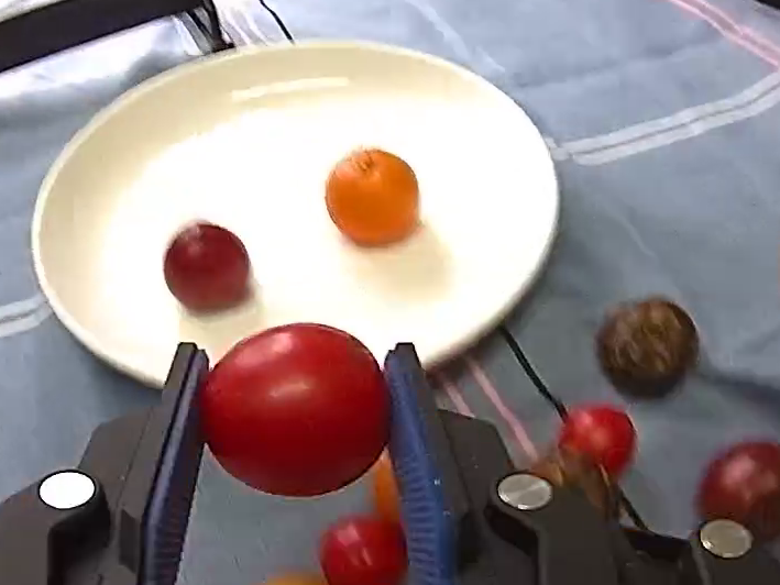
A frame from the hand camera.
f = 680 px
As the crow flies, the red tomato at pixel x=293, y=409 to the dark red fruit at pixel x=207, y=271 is 19 centimeters.
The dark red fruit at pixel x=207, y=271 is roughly 4 centimeters across.
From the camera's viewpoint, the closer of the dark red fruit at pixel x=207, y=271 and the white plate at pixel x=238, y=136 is the dark red fruit.
